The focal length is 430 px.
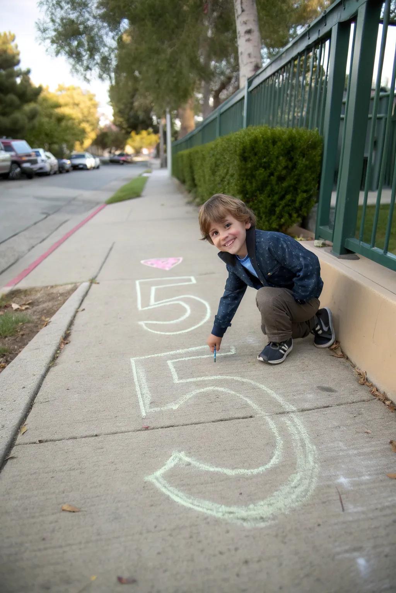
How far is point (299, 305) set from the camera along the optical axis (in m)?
2.92

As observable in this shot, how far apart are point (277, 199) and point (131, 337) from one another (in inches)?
97.1

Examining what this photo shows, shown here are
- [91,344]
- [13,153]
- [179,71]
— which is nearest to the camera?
[91,344]

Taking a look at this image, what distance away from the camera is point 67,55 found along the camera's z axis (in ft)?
45.9

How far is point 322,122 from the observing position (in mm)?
4469

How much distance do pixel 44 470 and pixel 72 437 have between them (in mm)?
253

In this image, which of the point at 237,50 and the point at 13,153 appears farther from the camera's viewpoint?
the point at 13,153

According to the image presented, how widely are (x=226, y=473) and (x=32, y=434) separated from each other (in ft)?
3.60

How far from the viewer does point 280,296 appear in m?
2.85

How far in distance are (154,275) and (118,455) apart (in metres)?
3.19

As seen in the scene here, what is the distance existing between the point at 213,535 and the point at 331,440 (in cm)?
82

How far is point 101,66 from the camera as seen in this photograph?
14602mm

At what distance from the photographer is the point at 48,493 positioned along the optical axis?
194 centimetres

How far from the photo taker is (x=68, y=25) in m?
12.9

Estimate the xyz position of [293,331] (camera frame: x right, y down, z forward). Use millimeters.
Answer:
(678, 251, 3078)

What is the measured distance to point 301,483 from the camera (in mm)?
1914

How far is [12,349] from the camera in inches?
140

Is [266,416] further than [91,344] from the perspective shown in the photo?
No

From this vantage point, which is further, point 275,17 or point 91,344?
point 275,17

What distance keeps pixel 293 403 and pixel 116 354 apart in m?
1.38

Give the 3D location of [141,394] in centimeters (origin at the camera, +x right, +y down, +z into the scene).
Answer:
(-35, 61, 269)

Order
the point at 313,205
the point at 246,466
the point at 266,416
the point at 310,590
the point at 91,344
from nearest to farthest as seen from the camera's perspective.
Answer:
the point at 310,590 < the point at 246,466 < the point at 266,416 < the point at 91,344 < the point at 313,205

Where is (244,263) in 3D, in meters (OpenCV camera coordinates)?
(0.30, -0.22, 2.83)
